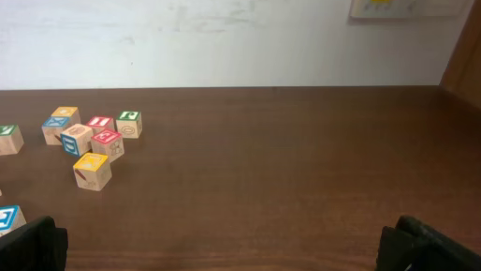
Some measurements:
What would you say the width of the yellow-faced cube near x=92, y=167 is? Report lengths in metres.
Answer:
0.041
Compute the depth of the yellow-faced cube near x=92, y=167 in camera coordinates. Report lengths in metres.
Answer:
0.349
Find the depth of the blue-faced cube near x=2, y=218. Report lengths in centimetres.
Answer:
28.0
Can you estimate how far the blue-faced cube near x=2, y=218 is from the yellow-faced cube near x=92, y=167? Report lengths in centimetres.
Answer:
9.8
